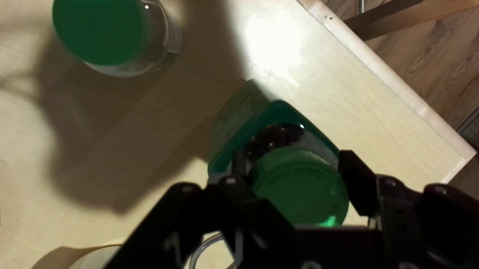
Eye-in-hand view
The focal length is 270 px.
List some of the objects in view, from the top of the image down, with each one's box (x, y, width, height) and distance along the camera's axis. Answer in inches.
1. jar with green lid: [52, 0, 130, 77], 7.0 in
2. jar with green lid: [208, 80, 141, 146], 5.3 in

